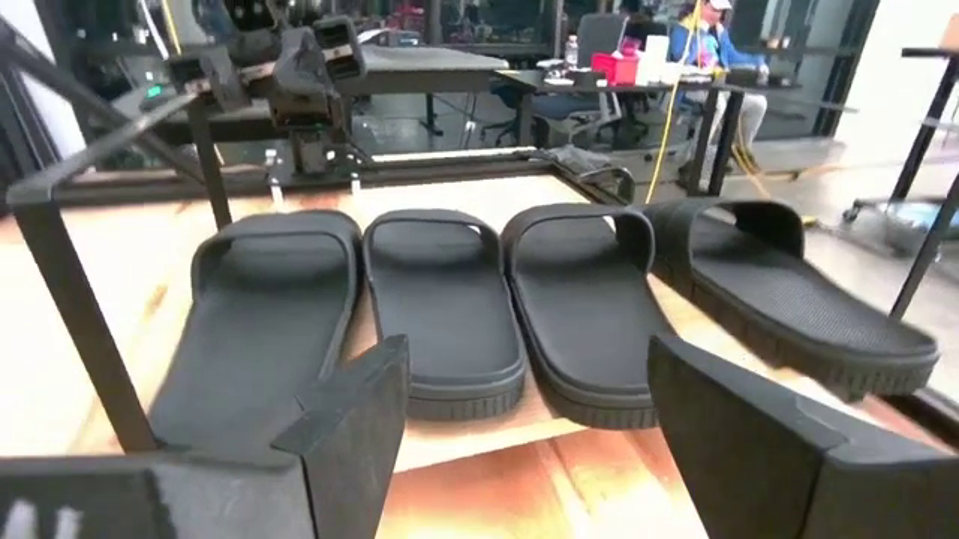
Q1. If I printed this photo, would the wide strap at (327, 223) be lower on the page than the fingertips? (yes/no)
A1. no

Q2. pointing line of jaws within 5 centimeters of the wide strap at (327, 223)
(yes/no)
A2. no

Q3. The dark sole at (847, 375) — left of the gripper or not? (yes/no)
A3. no

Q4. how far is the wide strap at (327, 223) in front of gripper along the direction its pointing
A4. about 23.5 centimeters

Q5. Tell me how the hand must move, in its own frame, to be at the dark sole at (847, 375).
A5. right 18.4 centimeters, down 8.9 centimeters and forward 12.9 centimeters

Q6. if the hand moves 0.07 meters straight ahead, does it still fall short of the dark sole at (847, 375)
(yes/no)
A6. yes

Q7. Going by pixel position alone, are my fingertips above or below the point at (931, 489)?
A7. above

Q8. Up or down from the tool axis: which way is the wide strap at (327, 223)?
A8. down

